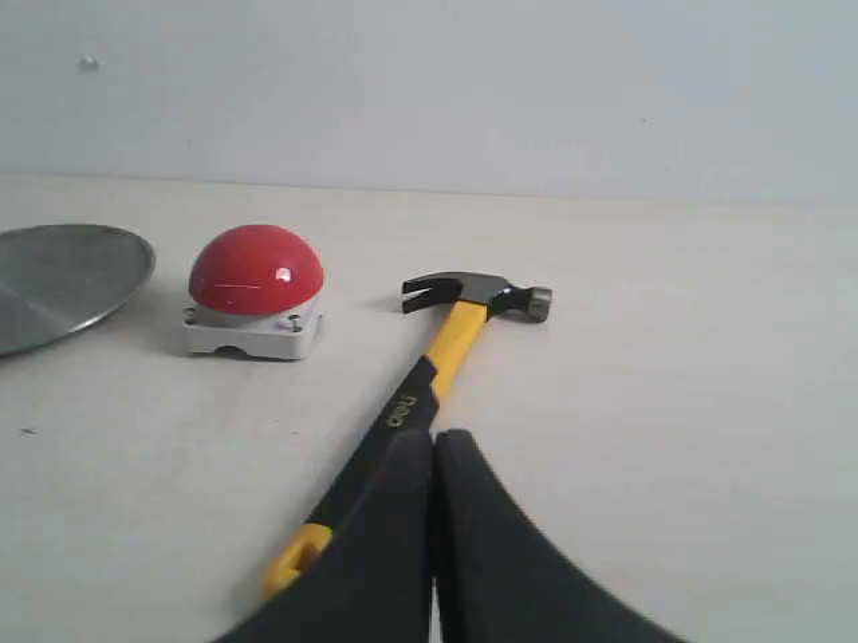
1. If the gripper were to line up with the red button at column 255, row 271, would it shift left or right?
Left.
2. Along the gripper's axis, how far is the hammer at column 429, row 389 ahead of the jaws?
0.247 m.
3. If the end effector travels 0.18 m straight along where it's pointed, does it stop short of the red button at column 255, row 271? (yes/no)
Yes.
